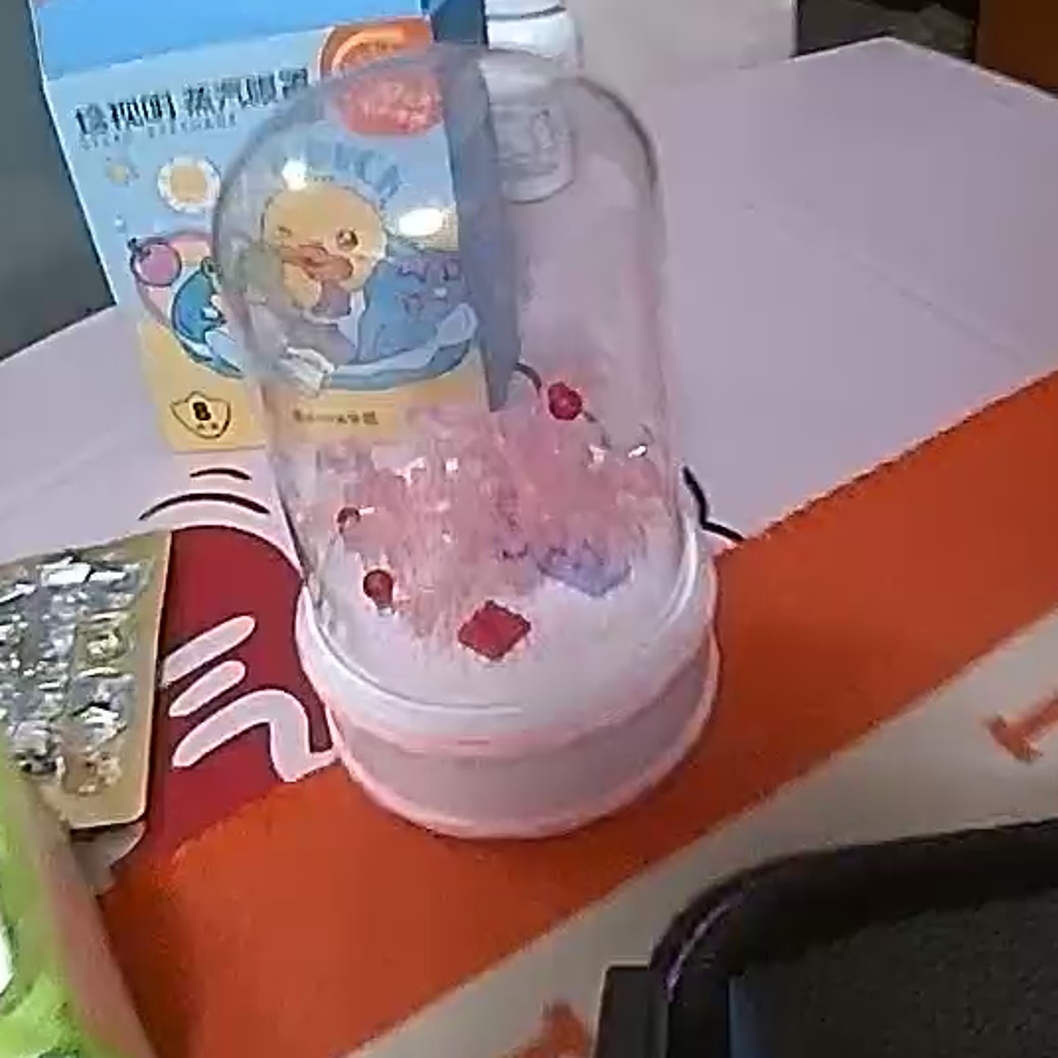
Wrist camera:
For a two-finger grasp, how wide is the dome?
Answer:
Roughly 0.085 m.
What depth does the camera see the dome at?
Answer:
Roughly 0.233 m.
